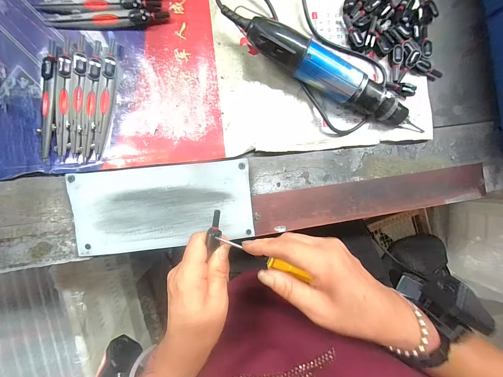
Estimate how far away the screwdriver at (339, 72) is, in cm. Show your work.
Opposite edges: (250, 23), (422, 132)
Physical size parallel to the image plane ≈ 23.9 cm
Size in the image = sqrt((422 - 250)^2 + (132 - 23)^2) = 204 px
Focal length ≈ 230 px
Depth = focal length * physical size / size in the image = 230 * 23.9 / 204 = 26.9 cm
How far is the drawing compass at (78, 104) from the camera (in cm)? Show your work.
Opposite edges: (81, 35), (73, 156)
Physical size parallel to the image plane ≈ 13.3 cm
Size in the image = sqrt((81 - 73)^2 + (156 - 35)^2) = 121 px
Depth = focal length * physical size / size in the image = 230 * 13.3 / 121 = 25.3 cm
